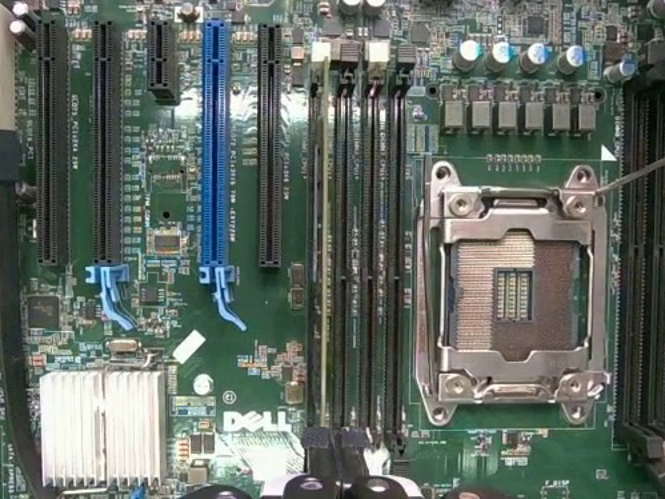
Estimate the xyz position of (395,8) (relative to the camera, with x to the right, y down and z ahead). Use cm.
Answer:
(2.4, -9.3, 20.8)

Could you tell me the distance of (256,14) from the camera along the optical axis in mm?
204

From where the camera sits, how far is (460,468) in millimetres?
208

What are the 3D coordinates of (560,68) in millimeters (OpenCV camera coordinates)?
(89, -70, 212)

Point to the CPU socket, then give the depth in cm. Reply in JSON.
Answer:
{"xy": [516, 288], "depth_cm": 20.9}

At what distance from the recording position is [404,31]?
20.8cm

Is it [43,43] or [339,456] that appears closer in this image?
[339,456]

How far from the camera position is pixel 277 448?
201mm

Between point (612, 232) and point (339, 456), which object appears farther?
point (612, 232)

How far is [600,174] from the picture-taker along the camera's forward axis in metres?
0.215

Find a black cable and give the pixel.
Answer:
(11,346)

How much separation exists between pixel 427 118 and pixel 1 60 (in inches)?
6.25

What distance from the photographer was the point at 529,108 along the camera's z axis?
0.206m

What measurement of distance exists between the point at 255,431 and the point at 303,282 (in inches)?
2.41

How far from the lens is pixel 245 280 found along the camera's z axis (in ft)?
0.660

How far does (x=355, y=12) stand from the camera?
0.205 m

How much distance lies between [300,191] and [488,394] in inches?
4.21

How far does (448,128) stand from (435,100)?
0.041 feet

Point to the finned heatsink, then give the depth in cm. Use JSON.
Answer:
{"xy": [101, 427], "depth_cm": 18.7}

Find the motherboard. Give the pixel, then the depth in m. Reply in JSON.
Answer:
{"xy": [264, 346], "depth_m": 0.201}

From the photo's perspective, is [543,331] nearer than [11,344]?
No
